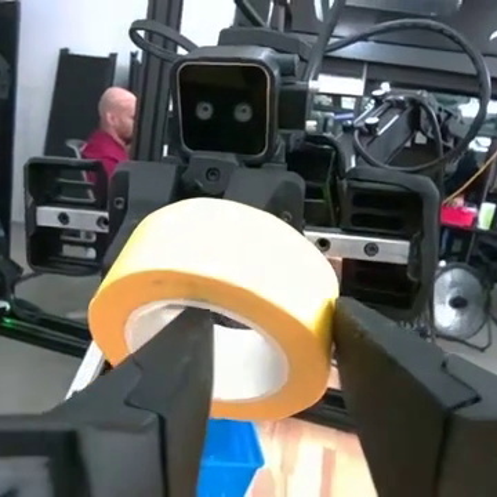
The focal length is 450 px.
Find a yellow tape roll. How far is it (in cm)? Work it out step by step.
Position in the image: (213, 256)
Opposite edges: (121, 252), (329, 361)
Size in the image = sqrt((329 - 121)^2 + (361 - 252)^2) = 235 px
Physical size: about 5.4 cm
Distance from the camera = focal length * physical size / size in the image = 450 * 5.4 / 235 = 10.3 cm
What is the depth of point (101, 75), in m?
3.221
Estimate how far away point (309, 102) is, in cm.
19.3
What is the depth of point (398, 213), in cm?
19.5
